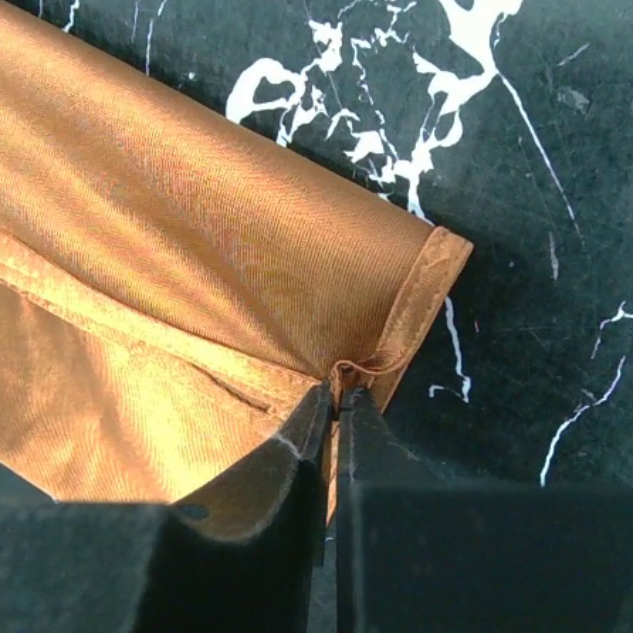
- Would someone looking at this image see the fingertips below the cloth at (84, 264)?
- Yes
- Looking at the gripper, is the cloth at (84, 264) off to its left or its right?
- Left
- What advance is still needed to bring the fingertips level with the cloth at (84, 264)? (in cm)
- 4.4 centimetres
